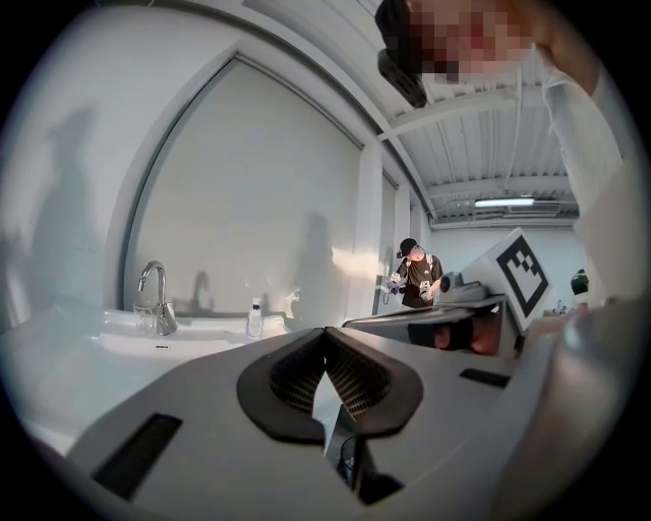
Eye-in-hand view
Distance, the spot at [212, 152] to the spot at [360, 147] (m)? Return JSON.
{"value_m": 1.453}

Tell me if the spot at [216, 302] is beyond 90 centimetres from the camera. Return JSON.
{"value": false}

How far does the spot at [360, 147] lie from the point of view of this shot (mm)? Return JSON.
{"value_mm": 1426}

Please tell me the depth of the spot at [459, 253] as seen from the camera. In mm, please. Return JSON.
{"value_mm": 2635}

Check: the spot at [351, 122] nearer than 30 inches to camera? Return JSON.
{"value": false}

